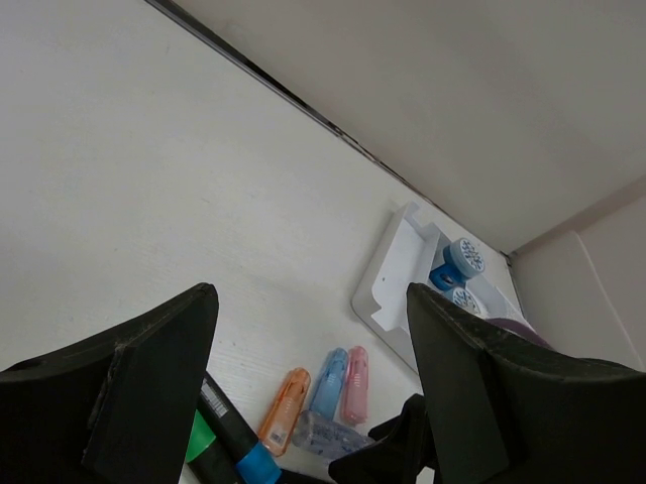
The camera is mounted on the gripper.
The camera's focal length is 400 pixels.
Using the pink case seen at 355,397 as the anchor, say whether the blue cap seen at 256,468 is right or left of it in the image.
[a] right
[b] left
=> b
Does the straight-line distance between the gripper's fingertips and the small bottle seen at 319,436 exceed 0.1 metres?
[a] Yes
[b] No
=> a
